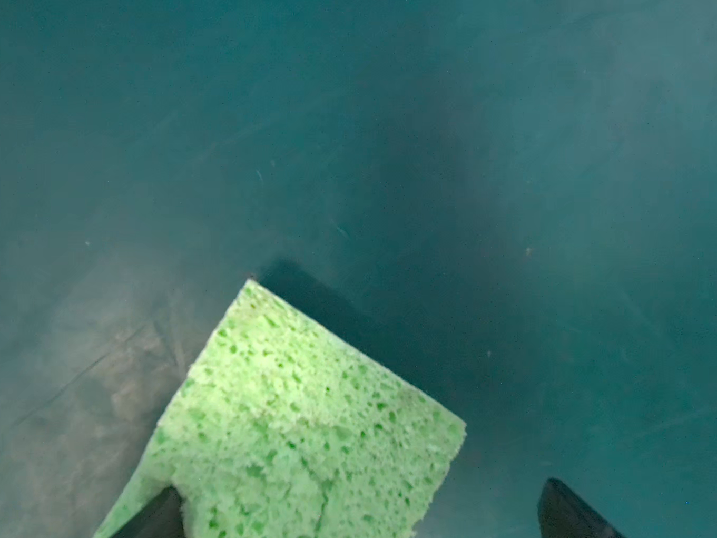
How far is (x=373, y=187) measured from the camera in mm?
110

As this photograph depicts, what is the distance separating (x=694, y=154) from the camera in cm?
13.5

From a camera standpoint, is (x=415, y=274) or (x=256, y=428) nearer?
(x=256, y=428)

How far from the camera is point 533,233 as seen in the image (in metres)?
0.121

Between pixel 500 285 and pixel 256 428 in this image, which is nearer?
pixel 256 428

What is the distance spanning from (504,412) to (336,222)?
0.082 metres

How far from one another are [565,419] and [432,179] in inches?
3.59

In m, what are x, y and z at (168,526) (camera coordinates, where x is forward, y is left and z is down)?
(0.077, 0.043, 0.054)

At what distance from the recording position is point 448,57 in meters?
0.116

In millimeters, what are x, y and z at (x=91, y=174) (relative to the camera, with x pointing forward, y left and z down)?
(96, 70, -23)

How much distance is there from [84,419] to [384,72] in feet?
0.410

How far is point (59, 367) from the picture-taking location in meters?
0.093

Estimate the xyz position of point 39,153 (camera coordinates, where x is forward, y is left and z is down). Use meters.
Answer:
(0.094, 0.081, -0.027)

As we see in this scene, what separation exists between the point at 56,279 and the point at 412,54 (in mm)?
116

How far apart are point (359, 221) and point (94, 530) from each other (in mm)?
109

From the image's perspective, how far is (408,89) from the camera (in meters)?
0.114

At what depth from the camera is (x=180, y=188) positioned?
100 mm

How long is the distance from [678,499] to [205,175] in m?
0.202

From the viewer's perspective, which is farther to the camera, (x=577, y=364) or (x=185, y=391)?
(x=577, y=364)

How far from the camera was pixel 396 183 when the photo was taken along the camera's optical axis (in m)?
0.112

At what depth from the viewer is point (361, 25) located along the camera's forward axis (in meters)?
0.111
